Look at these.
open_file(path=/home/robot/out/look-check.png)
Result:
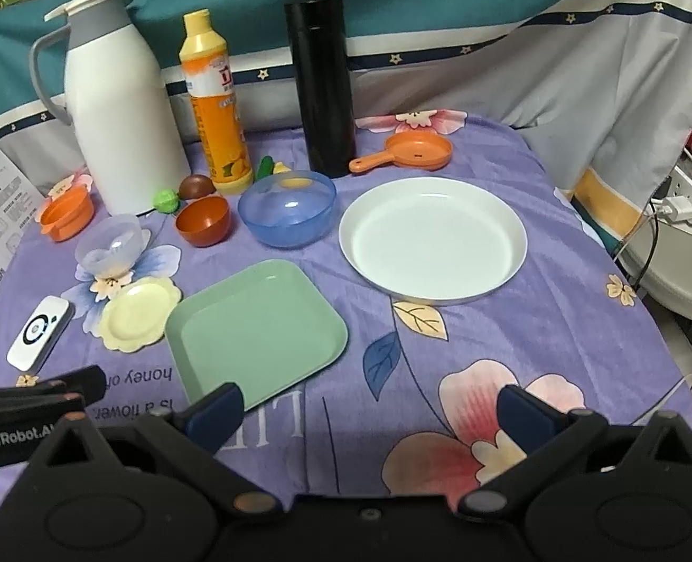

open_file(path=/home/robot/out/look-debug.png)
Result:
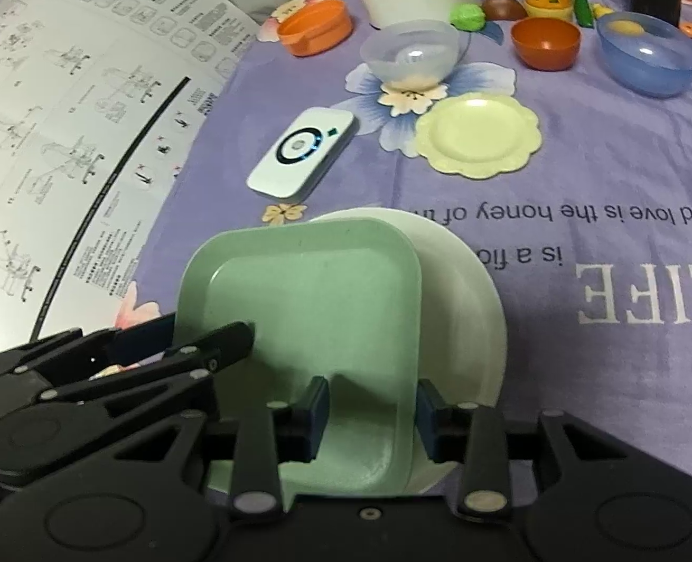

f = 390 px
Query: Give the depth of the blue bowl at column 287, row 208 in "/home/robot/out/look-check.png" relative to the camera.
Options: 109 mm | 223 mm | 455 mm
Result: 455 mm
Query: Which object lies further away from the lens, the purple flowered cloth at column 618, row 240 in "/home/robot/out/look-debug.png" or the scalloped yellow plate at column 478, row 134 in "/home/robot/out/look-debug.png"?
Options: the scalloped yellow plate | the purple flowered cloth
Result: the scalloped yellow plate
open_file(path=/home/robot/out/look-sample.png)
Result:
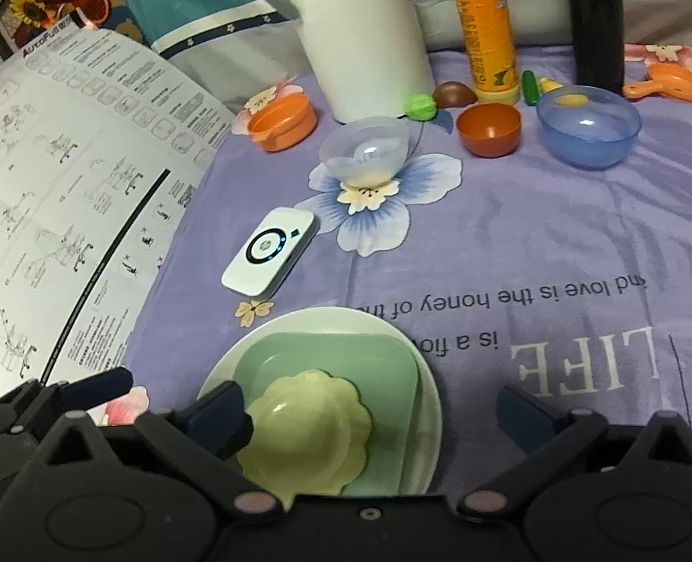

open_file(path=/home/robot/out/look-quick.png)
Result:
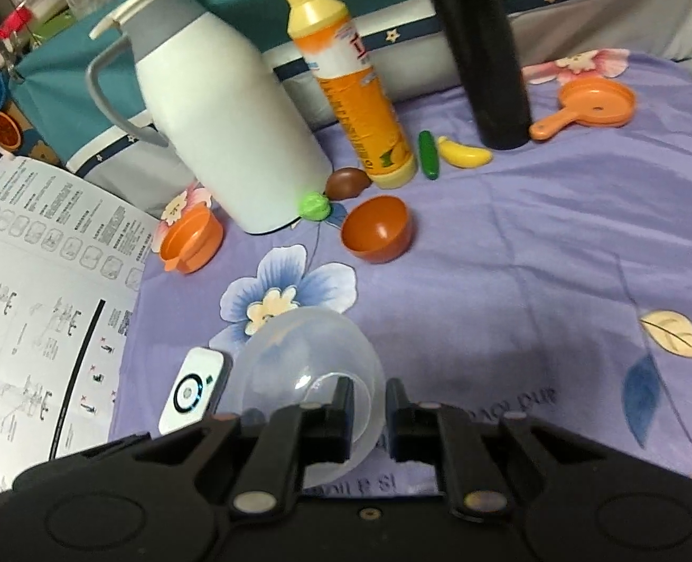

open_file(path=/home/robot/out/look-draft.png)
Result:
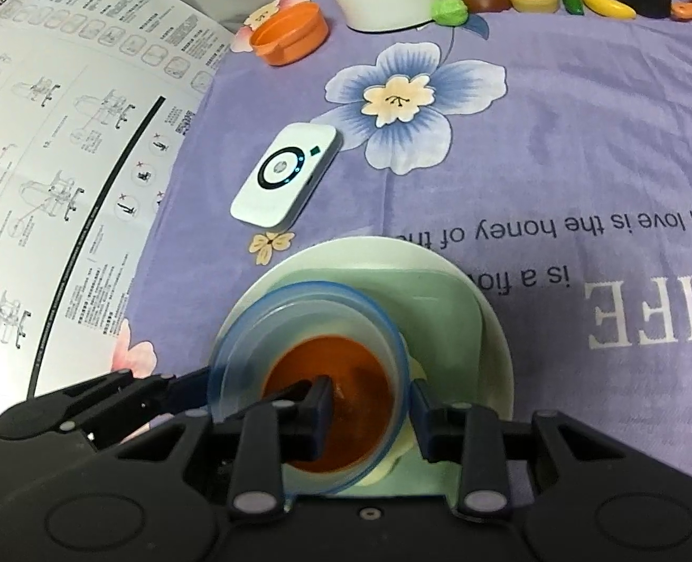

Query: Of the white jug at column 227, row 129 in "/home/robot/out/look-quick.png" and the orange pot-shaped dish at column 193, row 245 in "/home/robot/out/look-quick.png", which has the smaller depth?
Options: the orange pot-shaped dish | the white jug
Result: the white jug
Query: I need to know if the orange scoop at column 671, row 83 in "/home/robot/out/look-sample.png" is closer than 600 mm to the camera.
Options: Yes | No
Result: Yes
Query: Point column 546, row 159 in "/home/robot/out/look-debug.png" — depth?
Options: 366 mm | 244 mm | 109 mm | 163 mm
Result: 244 mm
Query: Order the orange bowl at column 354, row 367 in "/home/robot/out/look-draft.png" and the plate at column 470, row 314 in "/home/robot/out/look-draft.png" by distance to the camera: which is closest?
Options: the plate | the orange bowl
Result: the orange bowl
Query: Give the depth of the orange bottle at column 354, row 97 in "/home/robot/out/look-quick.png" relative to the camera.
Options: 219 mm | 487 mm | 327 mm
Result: 327 mm
